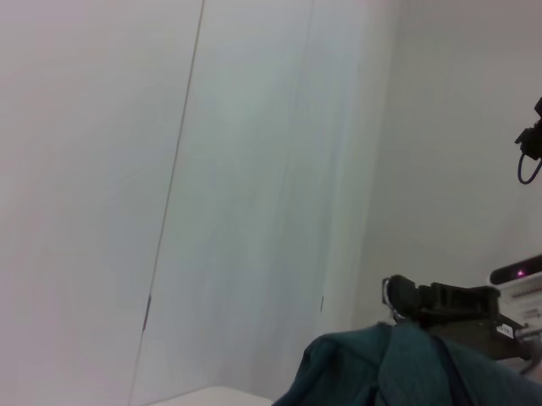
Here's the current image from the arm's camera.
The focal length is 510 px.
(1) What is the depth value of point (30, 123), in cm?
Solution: 48.5
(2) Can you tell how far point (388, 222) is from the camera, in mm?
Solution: 1715
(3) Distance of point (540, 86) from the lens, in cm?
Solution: 162.6
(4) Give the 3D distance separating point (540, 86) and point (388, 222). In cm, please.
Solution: 62.8
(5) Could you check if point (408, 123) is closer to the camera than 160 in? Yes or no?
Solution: yes
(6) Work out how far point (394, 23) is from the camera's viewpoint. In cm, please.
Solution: 172.9
